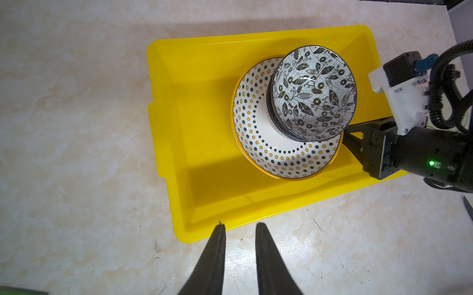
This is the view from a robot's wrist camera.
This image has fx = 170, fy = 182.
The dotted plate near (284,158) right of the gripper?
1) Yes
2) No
1
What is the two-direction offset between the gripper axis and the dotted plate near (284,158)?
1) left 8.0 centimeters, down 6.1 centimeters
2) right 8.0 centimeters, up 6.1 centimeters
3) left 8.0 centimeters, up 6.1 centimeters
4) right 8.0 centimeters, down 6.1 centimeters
4
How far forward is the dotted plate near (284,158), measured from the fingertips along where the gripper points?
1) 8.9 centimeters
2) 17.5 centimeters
2
